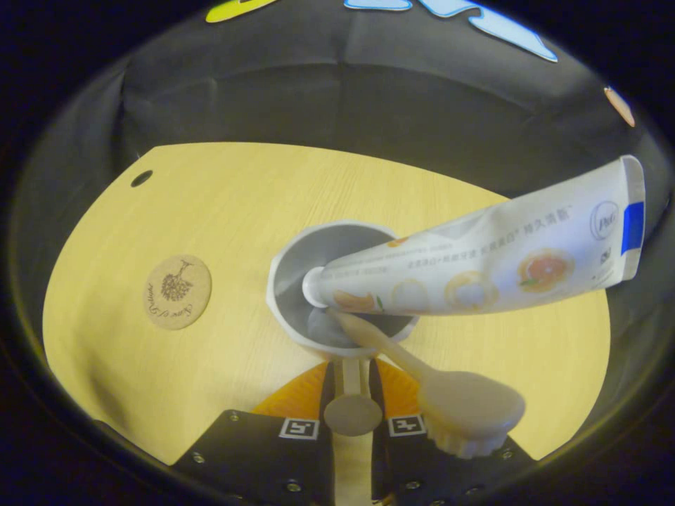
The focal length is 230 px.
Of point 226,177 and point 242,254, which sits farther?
point 226,177

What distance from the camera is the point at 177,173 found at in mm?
312

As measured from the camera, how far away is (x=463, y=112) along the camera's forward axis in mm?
258

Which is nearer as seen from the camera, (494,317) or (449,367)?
(449,367)

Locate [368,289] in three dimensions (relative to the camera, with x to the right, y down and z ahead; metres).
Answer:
(0.013, 0.017, 0.089)

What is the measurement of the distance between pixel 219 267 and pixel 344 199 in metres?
0.176

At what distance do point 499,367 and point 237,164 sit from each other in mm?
480

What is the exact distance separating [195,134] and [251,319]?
1.845ft

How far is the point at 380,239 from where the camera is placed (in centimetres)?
13.1

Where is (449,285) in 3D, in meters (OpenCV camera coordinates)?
(0.034, 0.011, 0.061)

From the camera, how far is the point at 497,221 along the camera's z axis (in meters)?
0.052

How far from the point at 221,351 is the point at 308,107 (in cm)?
44.3

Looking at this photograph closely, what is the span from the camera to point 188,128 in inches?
15.85

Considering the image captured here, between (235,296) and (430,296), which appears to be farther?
(235,296)

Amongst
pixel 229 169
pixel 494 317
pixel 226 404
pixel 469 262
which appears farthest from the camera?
pixel 229 169

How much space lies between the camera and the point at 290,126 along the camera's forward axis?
0.378 meters

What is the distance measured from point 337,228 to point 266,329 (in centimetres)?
12.1

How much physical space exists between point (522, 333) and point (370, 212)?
252 millimetres

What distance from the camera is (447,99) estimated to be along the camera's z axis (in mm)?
249

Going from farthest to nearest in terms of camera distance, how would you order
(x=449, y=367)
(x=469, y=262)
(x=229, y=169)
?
(x=229, y=169), (x=449, y=367), (x=469, y=262)

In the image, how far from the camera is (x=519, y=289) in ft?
0.143

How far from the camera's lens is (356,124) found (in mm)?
345

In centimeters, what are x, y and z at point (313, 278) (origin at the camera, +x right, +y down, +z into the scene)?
(-1.4, 1.7, 12.8)
